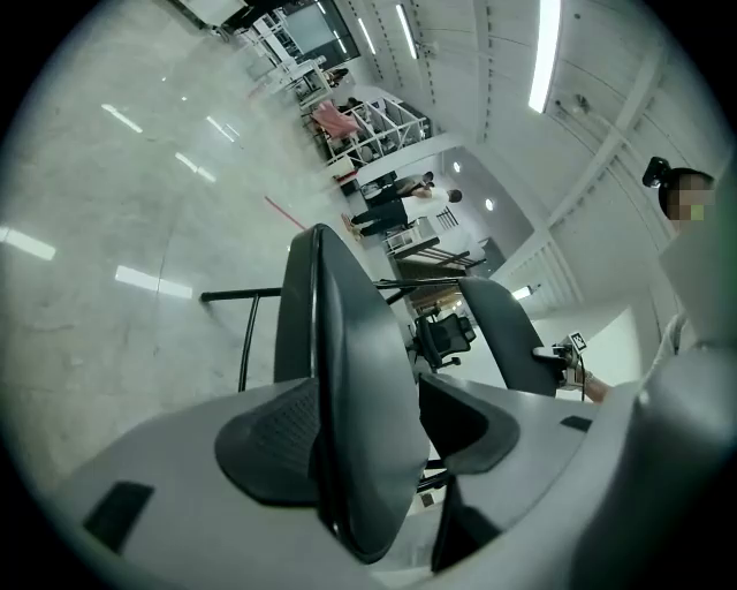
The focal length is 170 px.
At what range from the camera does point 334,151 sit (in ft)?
9.420

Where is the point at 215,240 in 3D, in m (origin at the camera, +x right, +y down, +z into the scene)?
(-0.513, -0.175, 0.449)

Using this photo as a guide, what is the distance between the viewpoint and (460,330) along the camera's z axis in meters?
2.093

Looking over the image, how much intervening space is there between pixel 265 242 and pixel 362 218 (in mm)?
1661

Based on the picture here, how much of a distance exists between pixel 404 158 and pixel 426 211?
5.675 ft

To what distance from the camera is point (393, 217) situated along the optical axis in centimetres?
217.7

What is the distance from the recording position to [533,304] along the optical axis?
299.9 cm

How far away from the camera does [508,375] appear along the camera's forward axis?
0.318 metres

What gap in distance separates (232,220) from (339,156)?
3.061 metres

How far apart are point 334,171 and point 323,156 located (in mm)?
450

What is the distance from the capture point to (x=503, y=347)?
0.357 meters

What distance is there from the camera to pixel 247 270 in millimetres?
548

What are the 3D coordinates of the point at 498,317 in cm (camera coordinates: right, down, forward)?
(33.9, 6.6, 40.3)

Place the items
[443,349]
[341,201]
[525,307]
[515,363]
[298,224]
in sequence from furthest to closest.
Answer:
[525,307]
[341,201]
[443,349]
[298,224]
[515,363]

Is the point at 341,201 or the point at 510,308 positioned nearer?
the point at 510,308

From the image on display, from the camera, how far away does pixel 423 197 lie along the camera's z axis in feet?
6.564

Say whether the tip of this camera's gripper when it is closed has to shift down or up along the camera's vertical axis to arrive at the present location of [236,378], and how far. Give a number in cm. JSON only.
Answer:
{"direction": "down", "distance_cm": 18.2}

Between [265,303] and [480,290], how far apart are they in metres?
0.722

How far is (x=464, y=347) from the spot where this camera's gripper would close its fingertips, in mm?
2319

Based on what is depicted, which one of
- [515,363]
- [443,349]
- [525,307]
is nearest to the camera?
[515,363]

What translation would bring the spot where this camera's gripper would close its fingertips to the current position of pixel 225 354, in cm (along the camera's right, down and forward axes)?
(-40.4, 11.3, 26.6)

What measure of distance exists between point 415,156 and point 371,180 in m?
0.997

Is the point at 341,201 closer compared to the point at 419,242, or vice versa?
the point at 341,201

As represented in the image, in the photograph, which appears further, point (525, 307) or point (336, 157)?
point (525, 307)

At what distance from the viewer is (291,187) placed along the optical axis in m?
1.099

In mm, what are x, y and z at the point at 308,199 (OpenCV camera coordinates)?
(-530, -783, 1313)

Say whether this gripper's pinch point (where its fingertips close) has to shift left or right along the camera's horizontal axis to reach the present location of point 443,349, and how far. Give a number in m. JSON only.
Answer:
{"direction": "right", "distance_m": 0.882}
